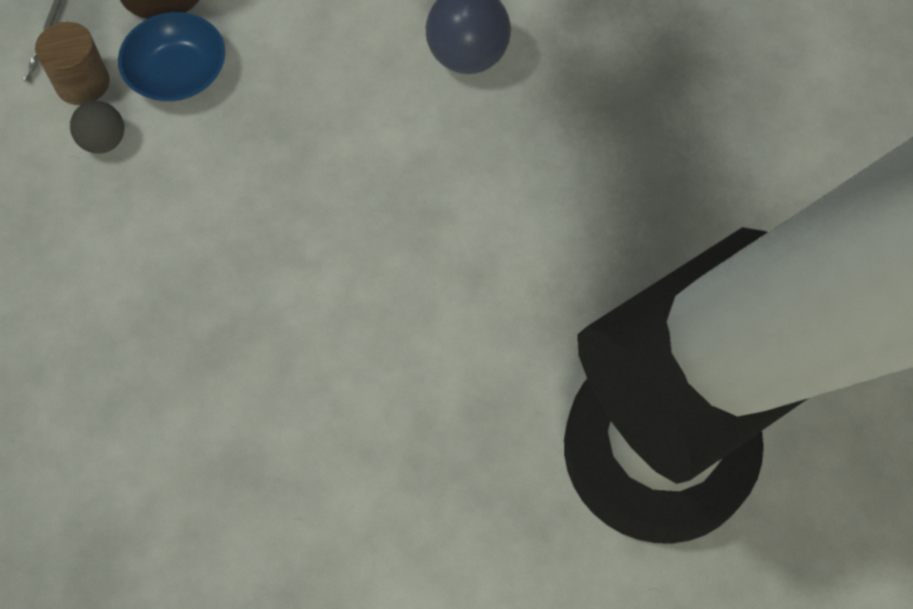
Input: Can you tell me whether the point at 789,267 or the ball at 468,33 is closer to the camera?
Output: point at 789,267
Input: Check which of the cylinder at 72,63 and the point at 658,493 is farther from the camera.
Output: cylinder at 72,63
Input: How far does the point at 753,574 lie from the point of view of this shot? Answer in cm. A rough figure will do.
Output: 77
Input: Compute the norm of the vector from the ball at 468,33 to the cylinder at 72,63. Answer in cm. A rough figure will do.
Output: 30
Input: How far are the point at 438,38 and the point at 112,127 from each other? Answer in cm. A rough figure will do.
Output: 25
